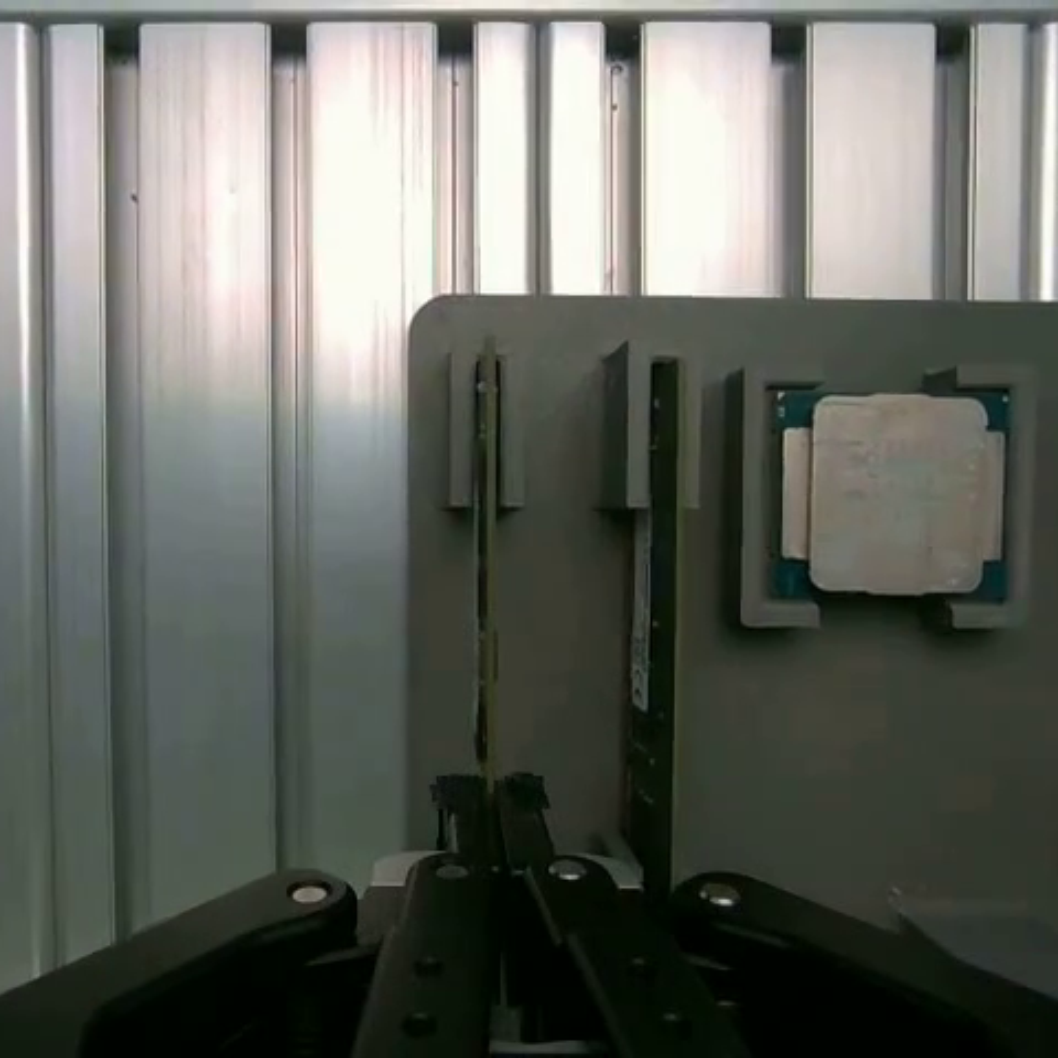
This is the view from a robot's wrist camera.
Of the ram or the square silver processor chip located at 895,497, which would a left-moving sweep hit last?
The ram

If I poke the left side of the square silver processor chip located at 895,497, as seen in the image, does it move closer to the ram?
No

